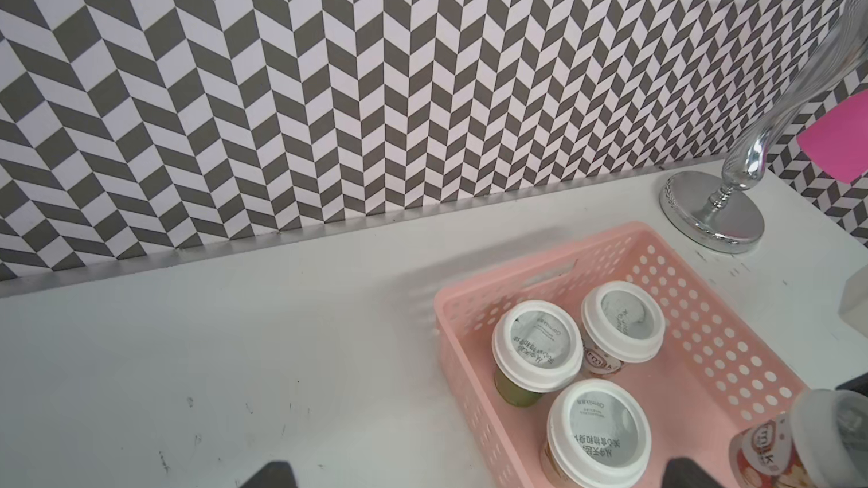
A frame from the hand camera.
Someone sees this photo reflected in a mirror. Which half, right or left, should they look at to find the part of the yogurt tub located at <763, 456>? left
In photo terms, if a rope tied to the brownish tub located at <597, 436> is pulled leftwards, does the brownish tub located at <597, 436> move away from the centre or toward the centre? toward the centre
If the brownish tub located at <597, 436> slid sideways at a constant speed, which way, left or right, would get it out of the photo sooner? right
